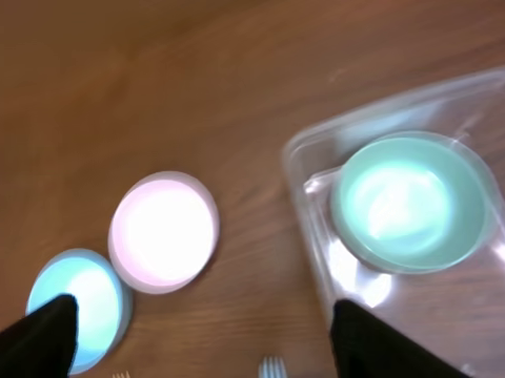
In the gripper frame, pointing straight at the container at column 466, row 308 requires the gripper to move down.
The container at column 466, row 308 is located 0.318 metres from the end effector's fingertips.
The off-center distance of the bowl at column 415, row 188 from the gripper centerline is 0.189 metres to the right.
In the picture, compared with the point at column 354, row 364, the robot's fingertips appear higher.
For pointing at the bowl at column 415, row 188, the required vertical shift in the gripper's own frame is down.
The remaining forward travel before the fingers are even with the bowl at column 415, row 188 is 0.208 metres.
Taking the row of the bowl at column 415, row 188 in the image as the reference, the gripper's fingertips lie below it.
